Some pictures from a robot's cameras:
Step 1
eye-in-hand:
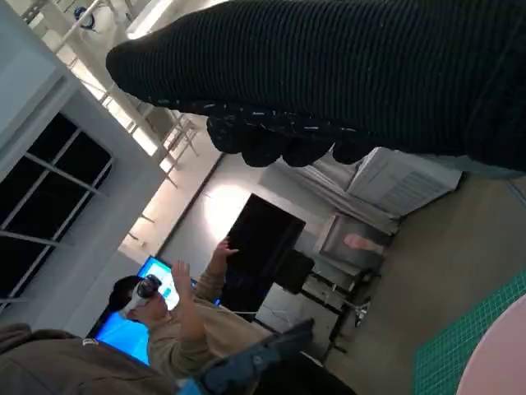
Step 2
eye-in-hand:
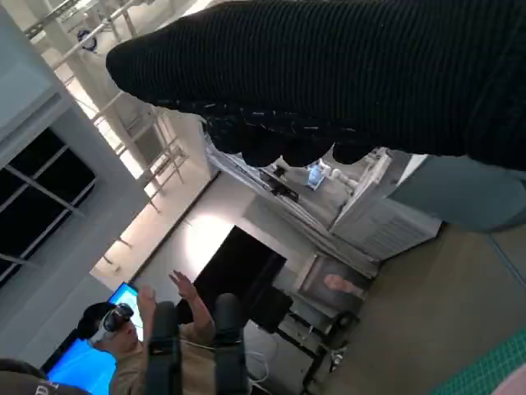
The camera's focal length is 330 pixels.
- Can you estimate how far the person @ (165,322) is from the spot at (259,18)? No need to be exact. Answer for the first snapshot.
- 1224 millimetres.
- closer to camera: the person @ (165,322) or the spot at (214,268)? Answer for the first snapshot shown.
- The person @ (165,322).
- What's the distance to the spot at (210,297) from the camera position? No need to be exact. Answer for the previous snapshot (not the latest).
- 1321 millimetres.
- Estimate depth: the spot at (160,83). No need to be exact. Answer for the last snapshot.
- 79 millimetres.
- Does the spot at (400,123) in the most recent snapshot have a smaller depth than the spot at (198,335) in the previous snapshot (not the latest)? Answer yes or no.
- Yes.
